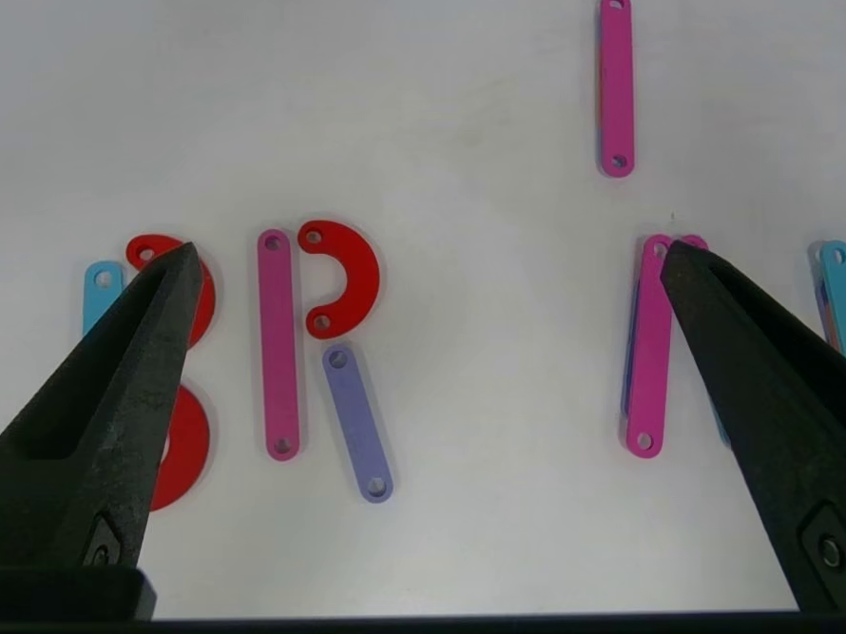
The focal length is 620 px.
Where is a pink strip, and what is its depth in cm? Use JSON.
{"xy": [276, 283], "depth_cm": 34.9}
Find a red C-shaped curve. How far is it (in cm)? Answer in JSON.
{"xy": [326, 238], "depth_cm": 35.9}
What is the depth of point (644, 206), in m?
0.38
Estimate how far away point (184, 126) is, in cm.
37.4
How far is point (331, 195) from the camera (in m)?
0.37
